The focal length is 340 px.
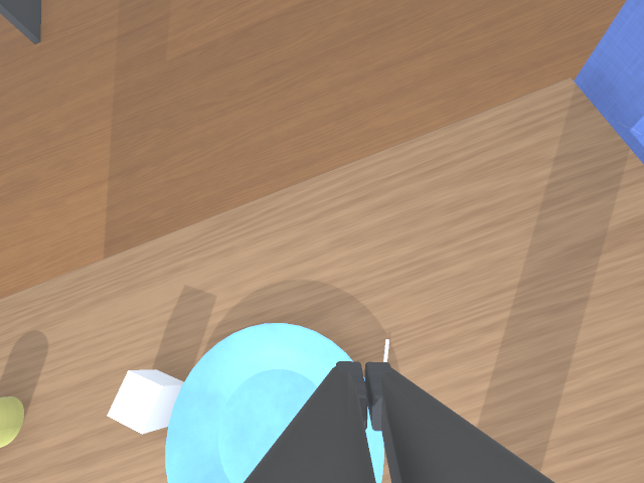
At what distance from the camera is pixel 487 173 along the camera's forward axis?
409mm

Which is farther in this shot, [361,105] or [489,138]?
[361,105]

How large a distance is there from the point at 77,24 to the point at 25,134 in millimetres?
666

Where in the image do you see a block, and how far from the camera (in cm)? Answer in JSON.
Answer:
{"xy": [145, 399], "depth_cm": 34.6}

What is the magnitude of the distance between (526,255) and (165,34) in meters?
1.81

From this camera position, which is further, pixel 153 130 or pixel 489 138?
pixel 153 130

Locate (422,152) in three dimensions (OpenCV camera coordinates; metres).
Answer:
(0.130, -0.115, 0.435)

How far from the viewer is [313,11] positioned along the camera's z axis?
4.685ft

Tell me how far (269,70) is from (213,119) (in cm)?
30.0

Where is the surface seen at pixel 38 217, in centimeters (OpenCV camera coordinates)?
(-111.9, -9.3, 132.6)

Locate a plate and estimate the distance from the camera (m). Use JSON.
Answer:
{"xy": [249, 401], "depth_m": 0.368}

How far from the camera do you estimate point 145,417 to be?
1.117ft

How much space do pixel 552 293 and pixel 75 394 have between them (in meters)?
0.56

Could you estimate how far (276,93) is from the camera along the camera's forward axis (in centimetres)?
131.4

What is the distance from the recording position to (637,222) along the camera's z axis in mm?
359

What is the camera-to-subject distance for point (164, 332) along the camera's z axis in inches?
16.45

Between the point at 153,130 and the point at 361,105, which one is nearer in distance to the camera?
the point at 361,105

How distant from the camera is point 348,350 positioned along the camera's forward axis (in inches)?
14.58

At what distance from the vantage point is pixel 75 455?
0.39m
